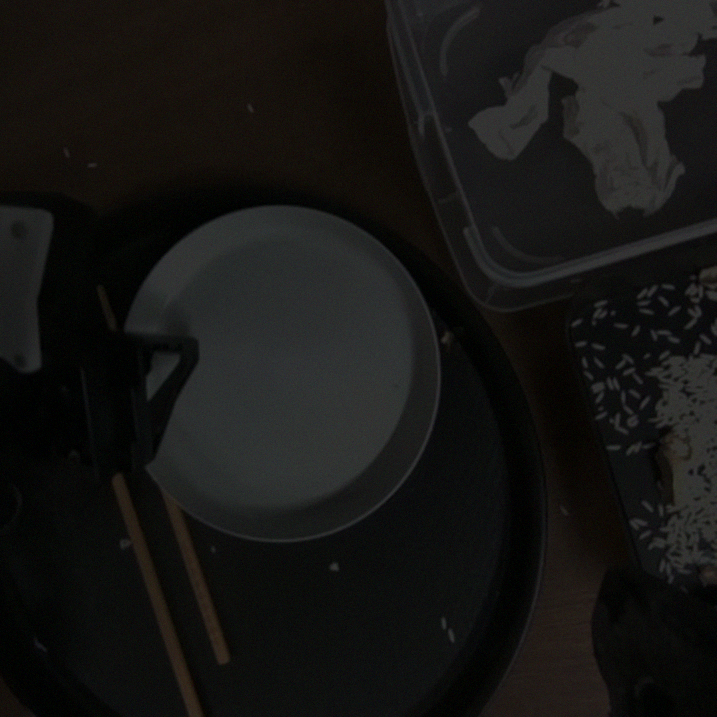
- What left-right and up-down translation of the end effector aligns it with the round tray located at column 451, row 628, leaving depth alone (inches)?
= right by 3.5 and down by 8.1
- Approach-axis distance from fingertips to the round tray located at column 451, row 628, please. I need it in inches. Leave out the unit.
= 7.2
